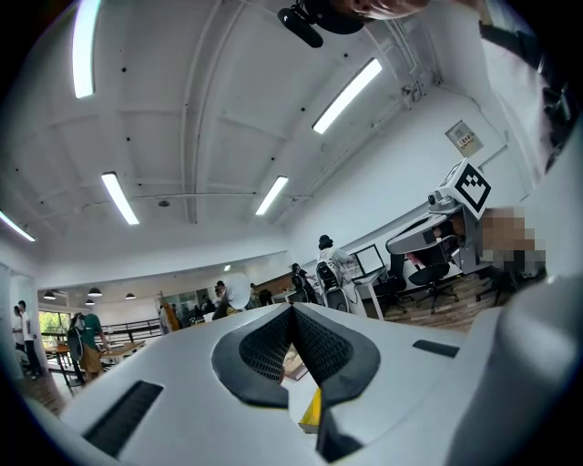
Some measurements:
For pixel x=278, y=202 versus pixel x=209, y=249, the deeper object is pixel x=278, y=202.
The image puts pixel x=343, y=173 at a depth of 9.4 feet.
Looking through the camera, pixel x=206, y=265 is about 9.8 feet away.
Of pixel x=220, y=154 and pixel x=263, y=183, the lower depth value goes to pixel x=220, y=154.
